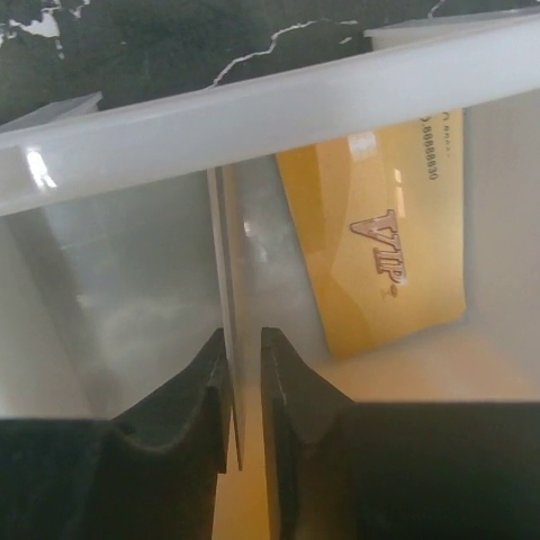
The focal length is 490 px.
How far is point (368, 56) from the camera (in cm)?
6.8
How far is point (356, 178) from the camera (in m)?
0.154
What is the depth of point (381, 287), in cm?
17.2
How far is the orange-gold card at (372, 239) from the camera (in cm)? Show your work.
Real span ≈ 5.7 cm
Endpoints: (304, 256), (463, 217)
Span in the image = √((463 − 304)² + (256 − 217)²) = 164 px
Depth = focal length × real span / span in the image = 490 × 5.7 / 164 = 17.0 cm
